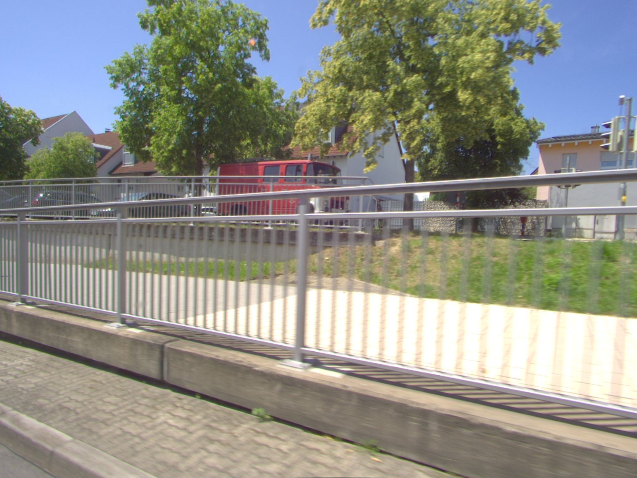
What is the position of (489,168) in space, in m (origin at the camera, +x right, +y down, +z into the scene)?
(8.36, -3.29, 18.72)

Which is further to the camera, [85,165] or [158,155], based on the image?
[85,165]

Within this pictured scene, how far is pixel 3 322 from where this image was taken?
5.62 metres

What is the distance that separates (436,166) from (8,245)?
58.2ft

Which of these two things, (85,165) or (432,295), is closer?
(432,295)

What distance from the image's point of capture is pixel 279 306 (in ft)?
18.3

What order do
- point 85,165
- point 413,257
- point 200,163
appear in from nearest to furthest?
point 413,257 < point 200,163 < point 85,165

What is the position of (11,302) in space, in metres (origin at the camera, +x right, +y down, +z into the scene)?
(-4.27, 0.85, 5.65)

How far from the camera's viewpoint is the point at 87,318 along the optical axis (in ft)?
15.5

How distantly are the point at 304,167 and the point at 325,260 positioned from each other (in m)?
10.2

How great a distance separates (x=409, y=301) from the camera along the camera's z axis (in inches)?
230

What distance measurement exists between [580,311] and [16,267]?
784 cm

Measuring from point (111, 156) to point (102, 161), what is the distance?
1293 millimetres

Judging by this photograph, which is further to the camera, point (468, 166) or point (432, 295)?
point (468, 166)

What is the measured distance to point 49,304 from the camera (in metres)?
5.59

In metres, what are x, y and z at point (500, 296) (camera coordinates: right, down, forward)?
(2.73, 0.84, 5.71)

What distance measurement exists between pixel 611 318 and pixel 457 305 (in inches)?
72.5

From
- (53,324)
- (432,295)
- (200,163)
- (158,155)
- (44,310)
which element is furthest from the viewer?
(200,163)

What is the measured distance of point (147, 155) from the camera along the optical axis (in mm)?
16846

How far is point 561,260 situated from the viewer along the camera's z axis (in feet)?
22.8

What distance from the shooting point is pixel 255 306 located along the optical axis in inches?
222

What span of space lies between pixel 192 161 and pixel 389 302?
37.8 ft

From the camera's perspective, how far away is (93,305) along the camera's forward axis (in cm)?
544
